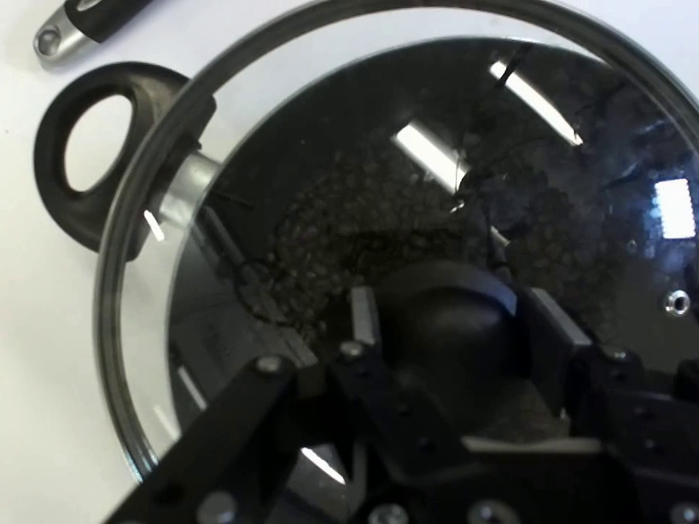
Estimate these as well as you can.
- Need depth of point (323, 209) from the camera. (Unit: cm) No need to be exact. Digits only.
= 22
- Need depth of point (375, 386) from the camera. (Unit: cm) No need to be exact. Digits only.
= 11
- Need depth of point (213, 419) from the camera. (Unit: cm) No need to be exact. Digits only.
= 10
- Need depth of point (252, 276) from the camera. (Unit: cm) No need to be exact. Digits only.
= 22
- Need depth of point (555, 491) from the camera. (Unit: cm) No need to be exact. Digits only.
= 9
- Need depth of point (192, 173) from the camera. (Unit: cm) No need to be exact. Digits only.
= 22
